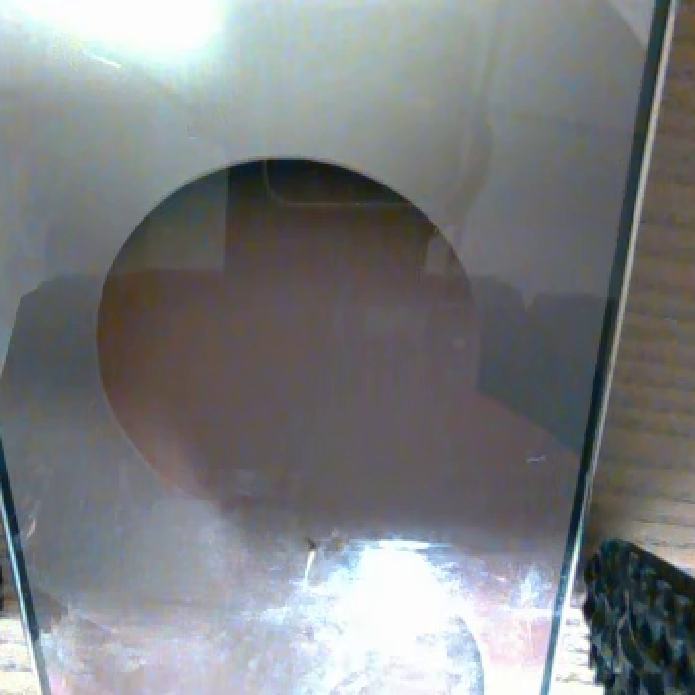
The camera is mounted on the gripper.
Input: Straight-line distance, gripper fingertips to the phone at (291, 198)?
[a] 4.1 inches
[b] 7.8 inches
[c] 2.2 inches
[d] 14.9 inches
Output: [c] 2.2 inches
